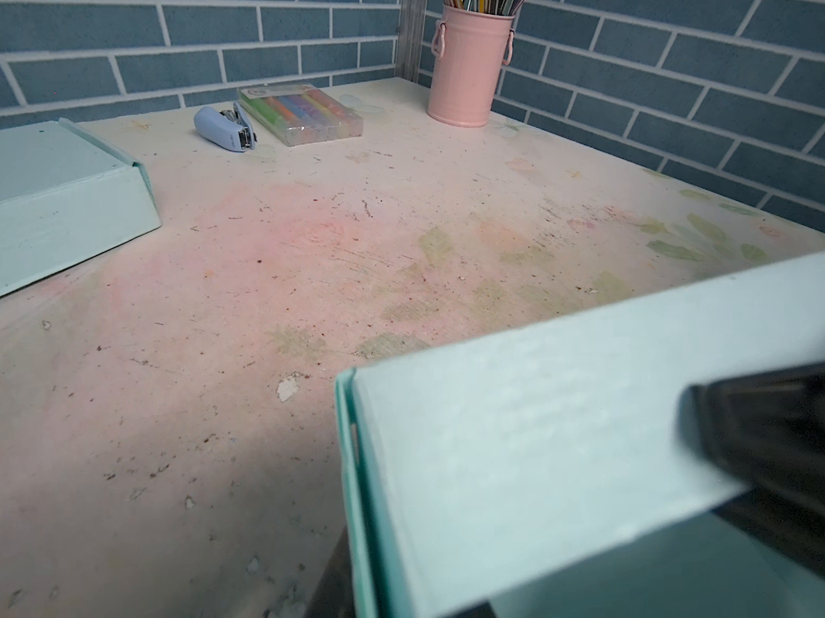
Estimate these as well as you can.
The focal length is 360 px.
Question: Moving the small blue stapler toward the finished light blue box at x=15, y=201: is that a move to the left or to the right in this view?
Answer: left

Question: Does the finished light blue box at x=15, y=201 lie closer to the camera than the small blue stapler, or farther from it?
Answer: closer

